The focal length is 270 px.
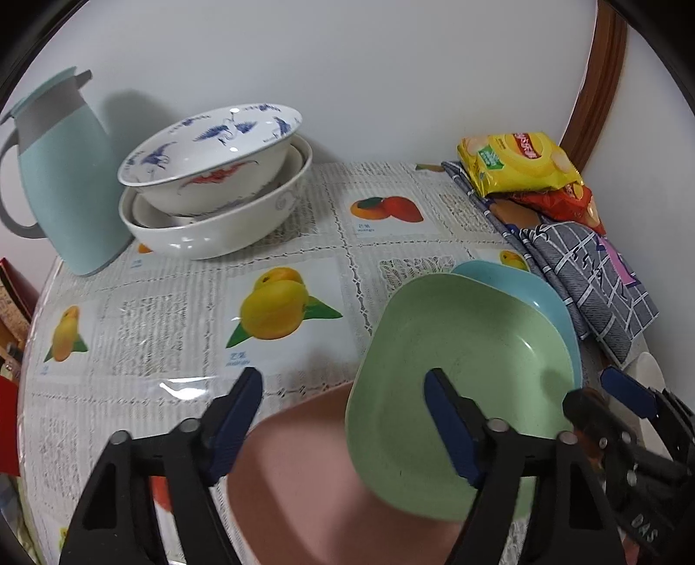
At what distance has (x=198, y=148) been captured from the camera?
24.0cm

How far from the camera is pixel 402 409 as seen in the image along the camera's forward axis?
0.136 metres

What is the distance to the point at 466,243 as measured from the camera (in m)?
0.265

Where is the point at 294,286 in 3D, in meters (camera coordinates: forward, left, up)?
(0.209, 0.039, 0.013)

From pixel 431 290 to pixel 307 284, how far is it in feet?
0.325

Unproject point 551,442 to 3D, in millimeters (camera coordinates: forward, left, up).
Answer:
(58, -68, -46)

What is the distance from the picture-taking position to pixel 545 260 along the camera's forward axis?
0.227 m

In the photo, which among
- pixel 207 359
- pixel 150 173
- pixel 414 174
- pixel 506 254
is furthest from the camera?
pixel 414 174

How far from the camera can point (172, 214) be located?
179 millimetres

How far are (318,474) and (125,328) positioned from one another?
0.201 m

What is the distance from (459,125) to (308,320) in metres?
0.392

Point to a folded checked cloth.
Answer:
(587, 282)

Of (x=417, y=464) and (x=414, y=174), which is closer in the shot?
(x=417, y=464)

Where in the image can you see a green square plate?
(461,383)

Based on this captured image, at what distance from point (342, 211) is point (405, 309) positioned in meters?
0.163

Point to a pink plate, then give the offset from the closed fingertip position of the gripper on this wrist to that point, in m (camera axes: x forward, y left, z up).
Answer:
(313, 474), offset (0.006, 0.018, -0.069)

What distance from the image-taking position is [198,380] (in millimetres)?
165

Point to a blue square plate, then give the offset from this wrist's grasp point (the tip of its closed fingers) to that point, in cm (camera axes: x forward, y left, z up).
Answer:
(543, 300), offset (7.6, -19.5, 3.7)

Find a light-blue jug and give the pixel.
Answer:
[61, 182]

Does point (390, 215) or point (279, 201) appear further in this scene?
point (390, 215)

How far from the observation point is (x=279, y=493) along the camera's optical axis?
0.128m

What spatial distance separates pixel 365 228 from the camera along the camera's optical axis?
260 mm
